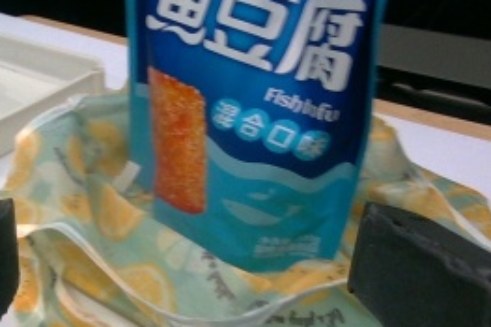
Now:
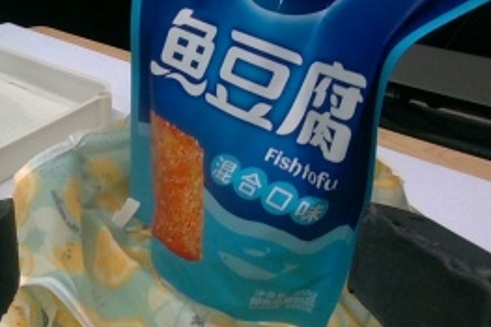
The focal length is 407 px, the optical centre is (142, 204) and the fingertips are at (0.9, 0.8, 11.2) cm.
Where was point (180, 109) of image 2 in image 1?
[178, 60]
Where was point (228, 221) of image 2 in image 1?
[231, 166]
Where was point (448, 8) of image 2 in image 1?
out of view
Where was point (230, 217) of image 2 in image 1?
[233, 162]
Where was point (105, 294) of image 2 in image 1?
[113, 245]
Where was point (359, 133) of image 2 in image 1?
[358, 59]
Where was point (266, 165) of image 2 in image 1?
[266, 105]
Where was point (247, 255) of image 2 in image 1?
[251, 199]
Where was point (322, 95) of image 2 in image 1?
[319, 28]
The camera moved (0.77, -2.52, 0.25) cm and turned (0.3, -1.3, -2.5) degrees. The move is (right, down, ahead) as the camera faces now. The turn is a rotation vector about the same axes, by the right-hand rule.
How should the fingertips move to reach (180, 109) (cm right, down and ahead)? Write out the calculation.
Match in image 1: (178, 60)
Lens distortion: small
Corrected for the turn = (178, 60) rotated by (-0.3, 1.3, 2.5) degrees = (193, 64)
Disparity in y = 64 - 109 = -45 px
Pixels from centre = 64 - 204 = -140 px
Depth = (focal length * move down - pixels from centre * move ahead) / disparity = (407 * (-2.52) - (-140) * 0.25) / (-45) = (-1025.64 - (-35)) / (-45) = -990.64 / (-45) = 22.0 cm
Right of the camera = (x - centre x) * depth / focal length = (180 - 142) * 22.0 / 407 = 2.1 cm
Down from the camera = (y - centre y) * depth / focal length = (109 - 204) * 22.0 / 407 = -5.1 cm
Offset = (right, down, depth) - fingertips = (2.1, -5.1, 22.0) - (0.9, 0.8, 11.2) = (1.2, -5.9, 10.8) cm
Would the fingertips close on that exact spot? no
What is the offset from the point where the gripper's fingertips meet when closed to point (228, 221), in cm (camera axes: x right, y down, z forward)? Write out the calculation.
Match in image 1: (231, 166)
Lens distortion: small
Corrected for the turn = (231, 166) rotated by (-0.3, 1.3, 2.5) degrees = (242, 172)
Disparity in y = 172 - 221 = -49 px
Pixels from centre = 172 - 204 = -32 px
Depth = (focal length * move down - pixels from centre * move ahead) / disparity = (407 * (-2.52) - (-32) * 0.25) / (-49) = (-1025.64 - (-8)) / (-49) = -1017.64 / (-49) = 20.8 cm
Right of the camera = (x - centre x) * depth / focal length = (228 - 142) * 20.8 / 407 = 4.4 cm
Down from the camera = (y - centre y) * depth / focal length = (221 - 204) * 20.8 / 407 = 0.9 cm
Offset = (right, down, depth) - fingertips = (4.4, 0.9, 20.8) - (0.9, 0.8, 11.2) = (3.5, 0.1, 9.6) cm
Would the fingertips close on that exact spot? no
